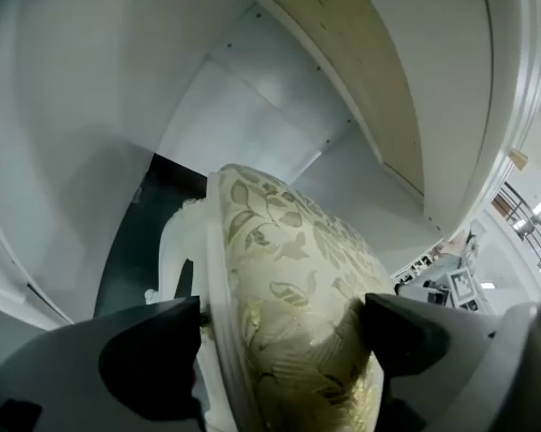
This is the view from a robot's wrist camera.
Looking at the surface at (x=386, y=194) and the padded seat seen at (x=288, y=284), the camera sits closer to the padded seat seen at (x=288, y=284).
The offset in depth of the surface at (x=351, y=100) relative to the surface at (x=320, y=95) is -17.5 cm.
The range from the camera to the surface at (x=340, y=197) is 56.3 cm.
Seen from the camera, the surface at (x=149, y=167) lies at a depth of 58.3 cm.
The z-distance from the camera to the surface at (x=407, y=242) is 34.8 cm.
